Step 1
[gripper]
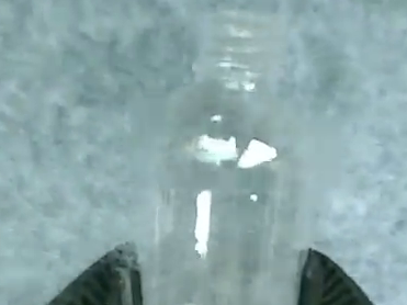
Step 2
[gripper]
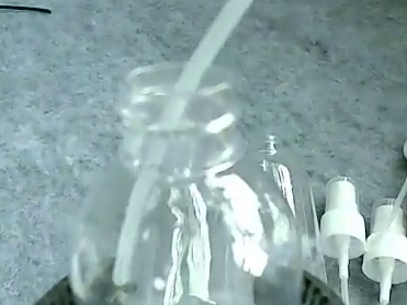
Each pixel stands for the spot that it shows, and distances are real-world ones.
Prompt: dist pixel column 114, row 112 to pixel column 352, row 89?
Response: 16.1 centimetres

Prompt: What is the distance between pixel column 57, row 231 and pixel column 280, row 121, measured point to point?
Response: 15.0 centimetres

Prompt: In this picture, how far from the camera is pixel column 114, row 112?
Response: 31.2 centimetres

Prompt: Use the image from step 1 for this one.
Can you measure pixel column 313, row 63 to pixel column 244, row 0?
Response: 2.2 centimetres

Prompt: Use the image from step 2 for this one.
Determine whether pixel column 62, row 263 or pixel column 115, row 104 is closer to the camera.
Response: pixel column 62, row 263

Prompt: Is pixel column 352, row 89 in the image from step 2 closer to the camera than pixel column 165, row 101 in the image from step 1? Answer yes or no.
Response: no

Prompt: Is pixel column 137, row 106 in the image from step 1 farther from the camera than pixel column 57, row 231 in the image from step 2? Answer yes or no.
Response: no

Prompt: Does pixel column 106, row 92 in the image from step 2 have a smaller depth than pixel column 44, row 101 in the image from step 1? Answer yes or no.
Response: no

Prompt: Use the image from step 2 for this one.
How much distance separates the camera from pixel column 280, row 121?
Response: 31.5 centimetres

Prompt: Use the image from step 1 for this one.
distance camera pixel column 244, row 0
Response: 11.8 centimetres

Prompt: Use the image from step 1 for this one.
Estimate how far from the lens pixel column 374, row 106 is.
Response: 12.6 centimetres

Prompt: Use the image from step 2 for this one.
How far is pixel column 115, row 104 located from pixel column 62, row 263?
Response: 11.4 centimetres

